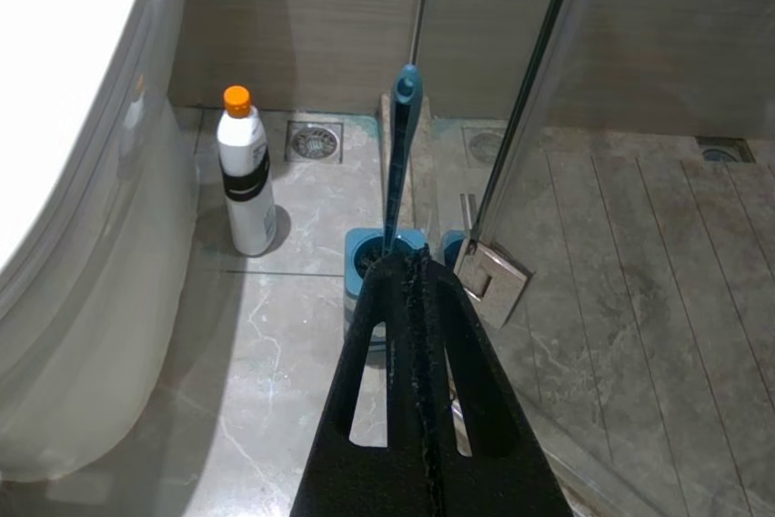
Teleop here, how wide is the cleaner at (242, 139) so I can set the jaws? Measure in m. 0.056 meters
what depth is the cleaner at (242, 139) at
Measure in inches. 26.1 inches
